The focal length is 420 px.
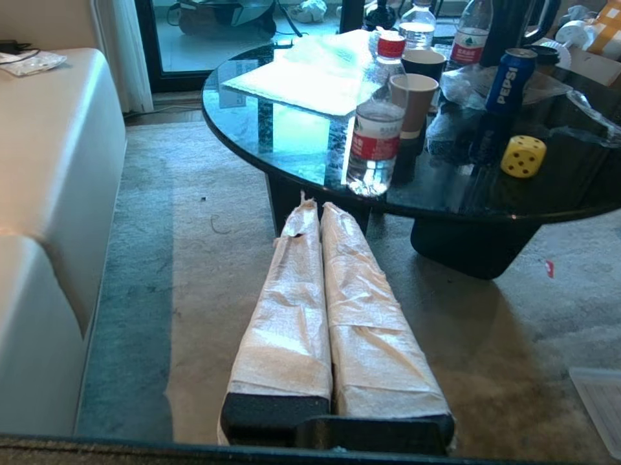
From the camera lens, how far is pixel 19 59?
37.49 inches

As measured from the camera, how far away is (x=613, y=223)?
1.38 meters

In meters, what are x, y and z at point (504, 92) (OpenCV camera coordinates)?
(0.374, -0.272, 0.852)

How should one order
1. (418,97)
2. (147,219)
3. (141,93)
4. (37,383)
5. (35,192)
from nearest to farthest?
(37,383)
(35,192)
(418,97)
(147,219)
(141,93)

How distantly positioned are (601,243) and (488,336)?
1.893 ft

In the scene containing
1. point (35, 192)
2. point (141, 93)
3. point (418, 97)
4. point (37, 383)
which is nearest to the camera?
point (37, 383)

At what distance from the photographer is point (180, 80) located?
201.5cm

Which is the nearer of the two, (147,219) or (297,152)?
(297,152)

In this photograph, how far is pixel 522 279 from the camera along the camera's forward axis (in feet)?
3.76

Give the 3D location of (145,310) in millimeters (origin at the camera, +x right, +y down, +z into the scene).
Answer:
(-395, 188, 968)

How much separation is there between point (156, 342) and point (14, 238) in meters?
0.44

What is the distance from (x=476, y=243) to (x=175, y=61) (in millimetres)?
1760

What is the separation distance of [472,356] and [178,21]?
9.072ft

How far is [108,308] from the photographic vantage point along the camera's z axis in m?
0.96

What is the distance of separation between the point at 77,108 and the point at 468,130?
0.77 metres

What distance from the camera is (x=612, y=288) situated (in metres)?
1.15

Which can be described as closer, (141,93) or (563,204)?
(563,204)

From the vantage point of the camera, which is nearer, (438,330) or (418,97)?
(418,97)

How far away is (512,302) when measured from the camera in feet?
3.55

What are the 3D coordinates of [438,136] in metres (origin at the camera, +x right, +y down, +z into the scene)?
(0.232, -0.176, 0.798)

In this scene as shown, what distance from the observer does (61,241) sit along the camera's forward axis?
1.960 feet

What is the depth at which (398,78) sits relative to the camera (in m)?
0.54

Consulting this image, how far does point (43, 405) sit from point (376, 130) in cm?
54.1
